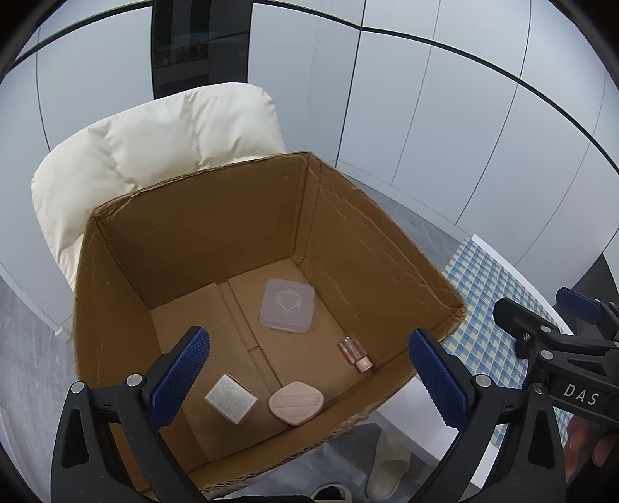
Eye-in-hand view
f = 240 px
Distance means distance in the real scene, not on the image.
Q1. How far is the spot at pixel (126, 191) away from the spot at pixel (306, 264)?
A1. I'd say 35.1 centimeters.

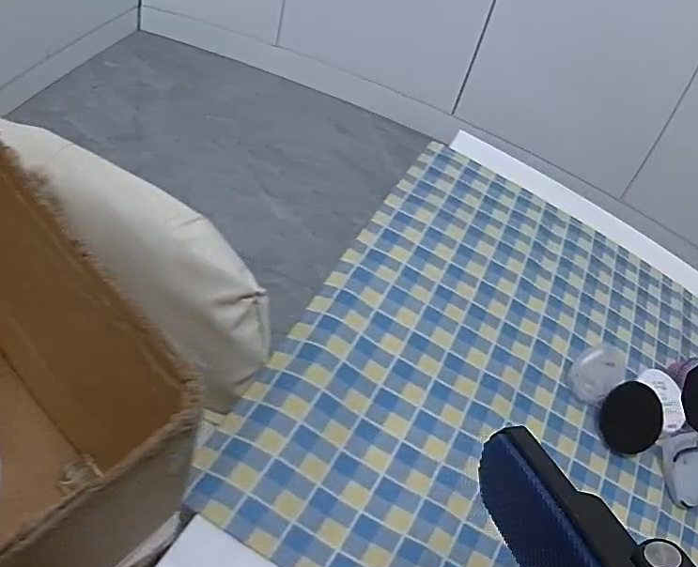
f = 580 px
Q2. How far is the spot at pixel (364, 434) away from the spot at pixel (333, 349)?
A2. I'd say 6.0 centimeters.

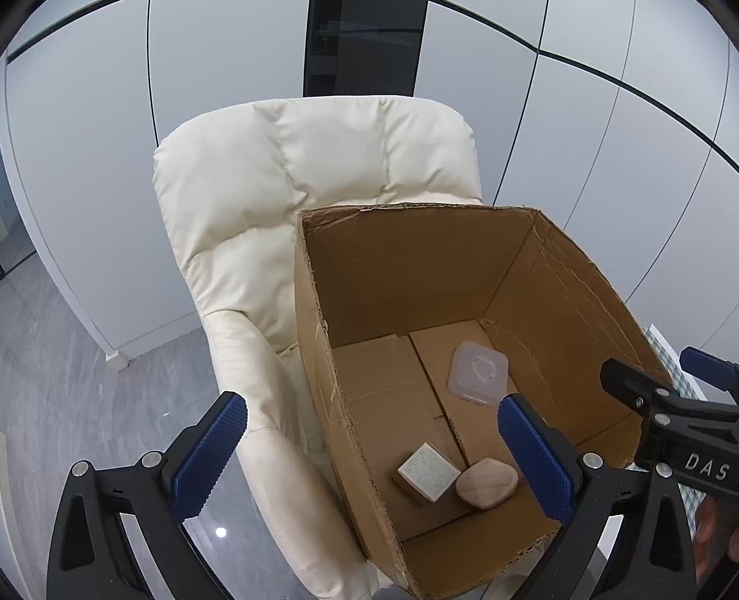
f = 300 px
Q3. How far is the spot at pixel (486, 126) away from the spot at pixel (355, 357)?
A3. I'd say 117.1 centimeters.

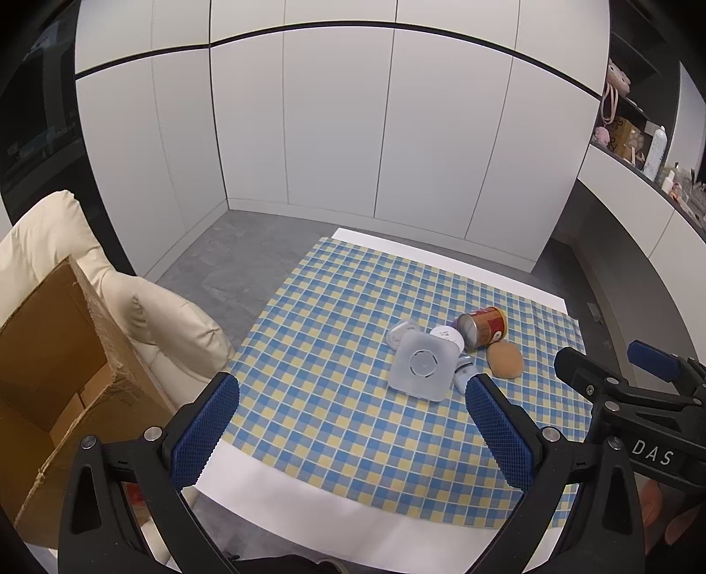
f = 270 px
Q4. How far is the spot at pixel (304, 417) away from the spot at pixel (557, 319)?
A4. I'd say 49.5 centimeters.

